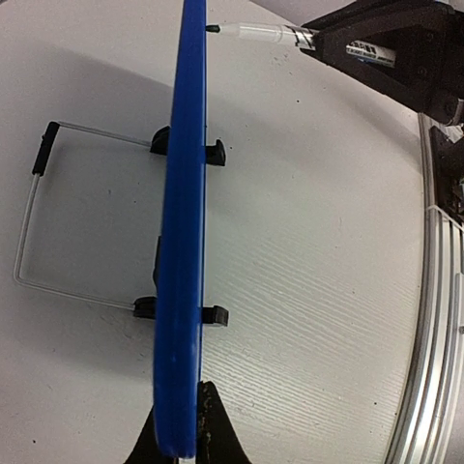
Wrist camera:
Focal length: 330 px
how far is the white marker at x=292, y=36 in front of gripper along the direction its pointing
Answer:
0.09 metres.
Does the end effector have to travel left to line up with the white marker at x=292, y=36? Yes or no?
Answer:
No.
